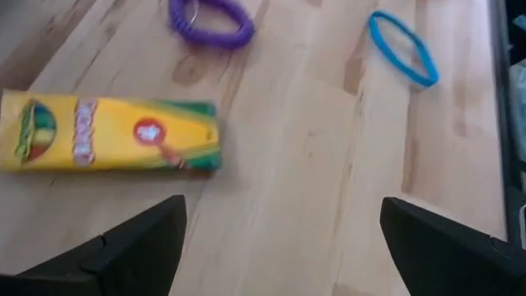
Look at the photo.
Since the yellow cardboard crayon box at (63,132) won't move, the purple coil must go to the left in the image to meet it.
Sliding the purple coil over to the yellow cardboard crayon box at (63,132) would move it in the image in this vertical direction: down.
